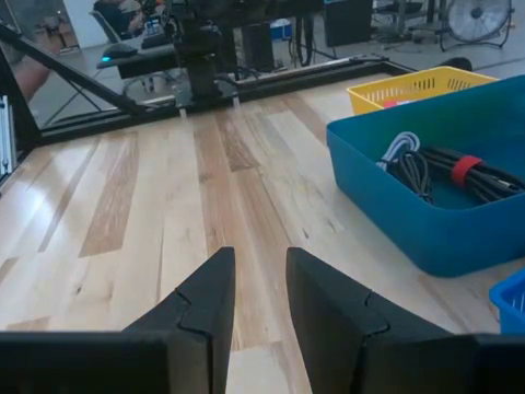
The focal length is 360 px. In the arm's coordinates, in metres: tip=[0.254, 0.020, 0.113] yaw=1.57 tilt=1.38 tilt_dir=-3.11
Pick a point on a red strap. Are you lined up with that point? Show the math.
Red strap: at (468, 162)
Spot straight below the gripper: below the image
Offset right in the image ≈ 0.203 m
Offset up in the image ≈ 0.218 m
Image right, in the arm's axes = (cos(yaw), sin(yaw)) = (cos(1.57), sin(1.57)) = (0.001, 1.000)
Image up, in the arm's axes = (-sin(yaw), cos(yaw)) = (-1.000, 0.001)
Move = offset right × image right + offset up × image up = 0.203 × (0.001, 1.000) + 0.218 × (-1.000, 0.001) = (-0.218, 0.203) m
Goal = tip + move = (0.254, 0.020) + (-0.218, 0.203) = (0.036, 0.223) m
Distance to move = √((-0.218)² + 0.203²) = 0.298 m
Lined up (within 0.02 m)? 0.298 ≥ 0.02, so no
